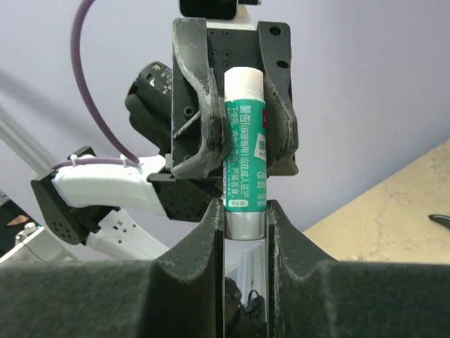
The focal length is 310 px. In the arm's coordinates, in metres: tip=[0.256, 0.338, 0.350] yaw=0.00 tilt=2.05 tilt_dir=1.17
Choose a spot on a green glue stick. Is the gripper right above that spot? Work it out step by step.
Green glue stick: at (245, 162)
Spot straight below the gripper: (246, 227)
Error right in the picture ≈ 0.021 m
Error up in the picture ≈ -0.017 m (measured in the arm's xy plane; from this camera angle, the point appears above the landing spot)
Picture right, in the arm's axes = (cos(yaw), sin(yaw)) = (cos(0.00), sin(0.00)) = (1.000, 0.000)
Picture up, in the arm's axes = (-sin(yaw), cos(yaw)) = (0.000, 1.000)
Move = error right × picture right + error up × picture up = 0.021 × (1.000, 0.000) + (-0.017) × (0.000, 1.000) = (0.021, -0.017) m
Goal = tip + move = (0.256, 0.338) + (0.021, -0.017) = (0.277, 0.321) m
Length of the move = √(0.021² + (-0.017)²) = 0.027 m
Lined up (within 0.02 m)? 0.027 ≥ 0.02, so no
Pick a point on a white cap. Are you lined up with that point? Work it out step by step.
White cap: at (243, 77)
Spot straight below the gripper: (246, 227)
Error right in the picture ≈ 0.041 m
Error up in the picture ≈ -0.006 m (measured in the arm's xy plane; from this camera angle, the point appears above the landing spot)
Picture right, in the arm's axes = (cos(yaw), sin(yaw)) = (cos(0.00), sin(0.00)) = (1.000, 0.000)
Picture up, in the arm's axes = (-sin(yaw), cos(yaw)) = (0.000, 1.000)
Move = error right × picture right + error up × picture up = 0.041 × (1.000, 0.000) + (-0.006) × (0.000, 1.000) = (0.041, -0.006) m
Goal = tip + move = (0.256, 0.338) + (0.041, -0.006) = (0.297, 0.332) m
Length of the move = √(0.041² + (-0.006)²) = 0.041 m
Lined up (within 0.02 m)? 0.041 ≥ 0.02, so no
